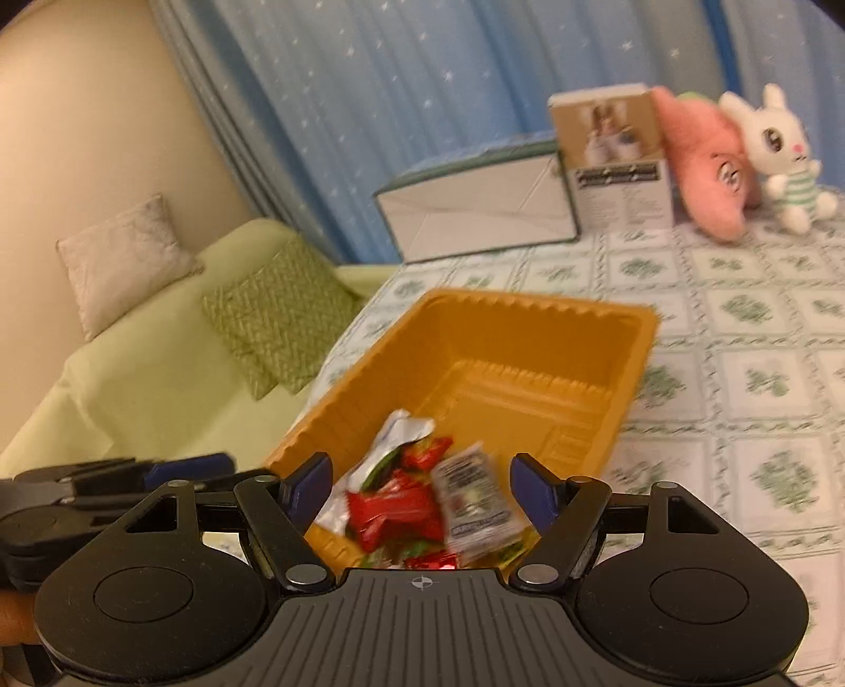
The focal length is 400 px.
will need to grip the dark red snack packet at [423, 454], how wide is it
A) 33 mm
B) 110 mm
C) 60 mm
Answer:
A
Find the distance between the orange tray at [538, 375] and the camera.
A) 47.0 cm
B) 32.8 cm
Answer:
B
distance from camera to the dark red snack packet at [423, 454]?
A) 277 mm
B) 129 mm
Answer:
A
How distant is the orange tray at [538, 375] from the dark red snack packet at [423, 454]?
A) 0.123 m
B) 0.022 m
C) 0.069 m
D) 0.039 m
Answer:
A
